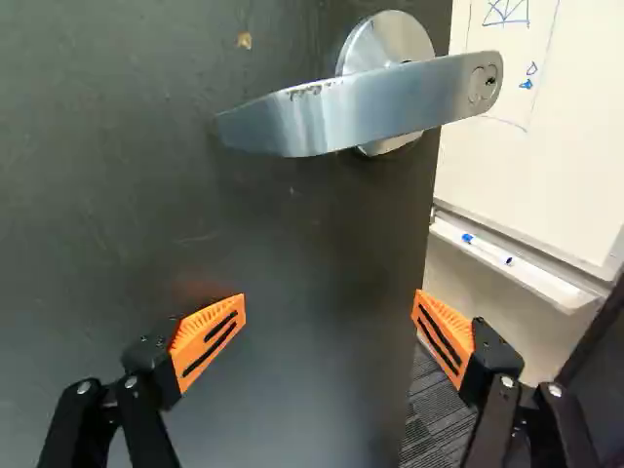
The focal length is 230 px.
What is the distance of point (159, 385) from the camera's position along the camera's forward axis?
102mm

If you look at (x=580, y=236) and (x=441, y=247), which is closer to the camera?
(x=580, y=236)

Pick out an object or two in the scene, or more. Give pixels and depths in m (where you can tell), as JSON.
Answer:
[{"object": "whiteboard", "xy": [536, 127], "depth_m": 0.424}, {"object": "silver lever", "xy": [362, 105]}]

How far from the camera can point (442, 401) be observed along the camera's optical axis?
880 mm

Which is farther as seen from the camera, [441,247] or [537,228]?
[441,247]

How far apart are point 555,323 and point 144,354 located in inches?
31.14

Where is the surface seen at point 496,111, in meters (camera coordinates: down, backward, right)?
(-0.277, -0.481, 0.371)

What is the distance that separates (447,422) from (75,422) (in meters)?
1.08

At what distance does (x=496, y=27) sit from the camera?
436 millimetres

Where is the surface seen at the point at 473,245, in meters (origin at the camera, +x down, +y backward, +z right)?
(0.003, -0.568, 0.376)

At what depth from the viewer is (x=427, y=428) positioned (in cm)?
81.2

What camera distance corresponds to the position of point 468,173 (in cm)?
57.7

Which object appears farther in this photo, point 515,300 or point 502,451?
point 515,300

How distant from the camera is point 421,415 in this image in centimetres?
84.6

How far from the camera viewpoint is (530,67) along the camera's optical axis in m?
0.41

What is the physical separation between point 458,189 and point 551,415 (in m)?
0.63

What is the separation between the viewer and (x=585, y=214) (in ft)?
1.28

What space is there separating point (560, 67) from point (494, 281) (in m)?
0.51
